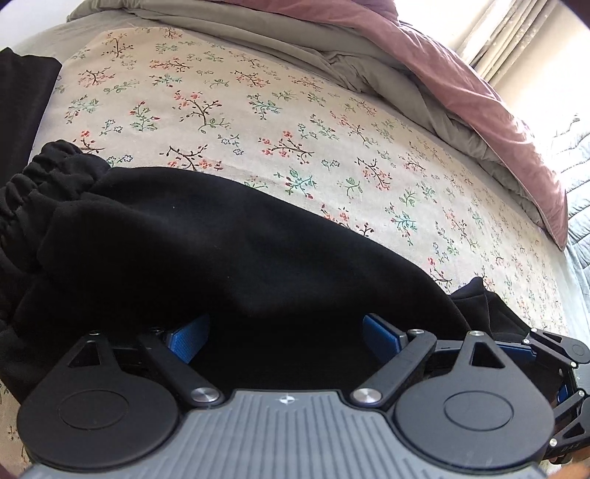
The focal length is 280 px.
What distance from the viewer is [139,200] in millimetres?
105

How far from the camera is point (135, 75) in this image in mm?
245

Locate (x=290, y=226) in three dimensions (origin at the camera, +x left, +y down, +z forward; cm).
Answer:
(-0.2, -1.3, 14.3)

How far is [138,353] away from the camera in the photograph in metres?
0.081

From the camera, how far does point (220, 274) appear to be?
11.0 centimetres

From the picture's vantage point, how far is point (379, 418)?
0.167 ft

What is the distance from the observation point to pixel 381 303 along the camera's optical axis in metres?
0.145

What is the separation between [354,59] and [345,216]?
0.387 m

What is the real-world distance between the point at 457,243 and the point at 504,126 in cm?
46.5

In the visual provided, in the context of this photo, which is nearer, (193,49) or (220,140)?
(220,140)

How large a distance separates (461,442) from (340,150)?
311 mm

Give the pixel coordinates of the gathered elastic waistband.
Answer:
(41, 184)

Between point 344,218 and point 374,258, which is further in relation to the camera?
point 344,218

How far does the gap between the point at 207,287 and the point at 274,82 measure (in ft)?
1.117

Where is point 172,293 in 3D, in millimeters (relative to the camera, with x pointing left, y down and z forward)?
(49, 18, 109)

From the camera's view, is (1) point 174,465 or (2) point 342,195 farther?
(2) point 342,195

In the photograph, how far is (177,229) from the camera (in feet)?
0.337

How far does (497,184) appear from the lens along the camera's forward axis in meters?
0.588

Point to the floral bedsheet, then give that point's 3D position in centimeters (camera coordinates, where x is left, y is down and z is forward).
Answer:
[258, 111], at (3.2, -16.1, 28.5)
